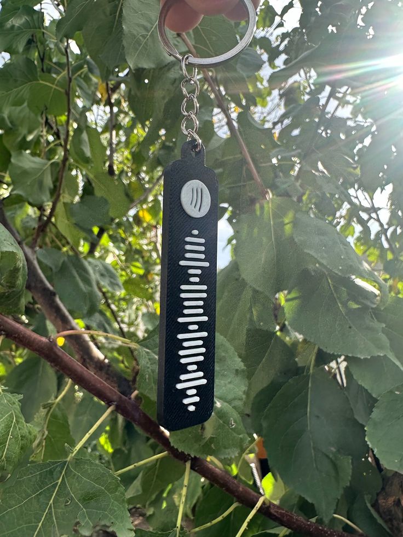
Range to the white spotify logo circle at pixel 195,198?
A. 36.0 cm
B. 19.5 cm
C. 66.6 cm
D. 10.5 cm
B

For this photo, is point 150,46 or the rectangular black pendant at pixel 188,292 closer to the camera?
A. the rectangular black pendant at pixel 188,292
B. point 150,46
A

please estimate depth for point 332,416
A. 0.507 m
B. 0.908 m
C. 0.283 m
C

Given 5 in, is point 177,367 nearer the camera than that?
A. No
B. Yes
A

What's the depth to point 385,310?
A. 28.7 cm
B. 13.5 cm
A

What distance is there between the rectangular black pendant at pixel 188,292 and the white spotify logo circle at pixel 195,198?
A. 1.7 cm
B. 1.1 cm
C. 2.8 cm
C

